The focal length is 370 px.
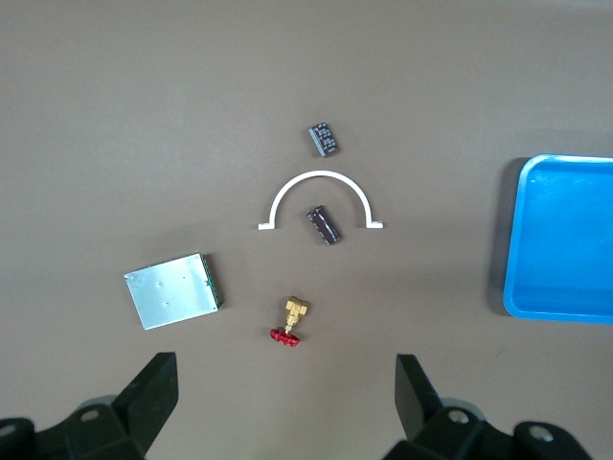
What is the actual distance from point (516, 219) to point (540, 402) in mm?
341

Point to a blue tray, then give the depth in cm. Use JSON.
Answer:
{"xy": [560, 310], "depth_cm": 60.7}

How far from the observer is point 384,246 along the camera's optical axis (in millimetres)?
619

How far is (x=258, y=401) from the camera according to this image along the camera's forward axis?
0.663 metres

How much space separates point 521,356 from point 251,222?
521mm

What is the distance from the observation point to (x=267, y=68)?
1.904ft

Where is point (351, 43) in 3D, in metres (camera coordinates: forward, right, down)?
(0.573, 0.066, -0.296)

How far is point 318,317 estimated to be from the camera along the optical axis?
0.638 m

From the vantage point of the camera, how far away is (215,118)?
59.3cm

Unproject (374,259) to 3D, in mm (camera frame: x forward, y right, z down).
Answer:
(622, 108, 42)

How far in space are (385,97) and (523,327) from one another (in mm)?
454

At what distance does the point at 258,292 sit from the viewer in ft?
2.080

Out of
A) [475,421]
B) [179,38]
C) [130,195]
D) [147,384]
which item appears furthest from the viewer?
[130,195]

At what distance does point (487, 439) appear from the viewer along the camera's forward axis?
100mm

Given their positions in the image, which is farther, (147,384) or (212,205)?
(212,205)

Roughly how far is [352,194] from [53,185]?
0.498 m

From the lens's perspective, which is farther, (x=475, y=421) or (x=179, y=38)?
(x=179, y=38)

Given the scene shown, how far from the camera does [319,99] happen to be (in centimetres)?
58.6
